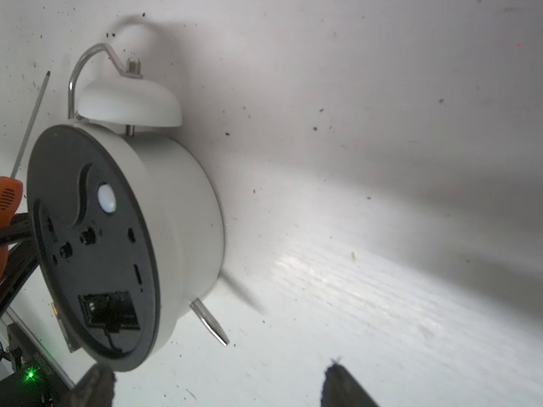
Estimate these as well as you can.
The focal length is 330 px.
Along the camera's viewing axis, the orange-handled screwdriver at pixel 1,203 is 19.0 cm out.
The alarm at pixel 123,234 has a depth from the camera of 13.2 cm.
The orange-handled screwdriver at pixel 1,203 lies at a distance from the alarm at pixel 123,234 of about 12.9 cm.
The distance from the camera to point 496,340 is 12.2 cm.
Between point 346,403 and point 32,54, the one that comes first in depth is point 346,403.
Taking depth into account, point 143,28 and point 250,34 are 7.2 cm apart.
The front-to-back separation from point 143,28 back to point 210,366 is 3.0 cm.
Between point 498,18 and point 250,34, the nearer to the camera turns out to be point 498,18.
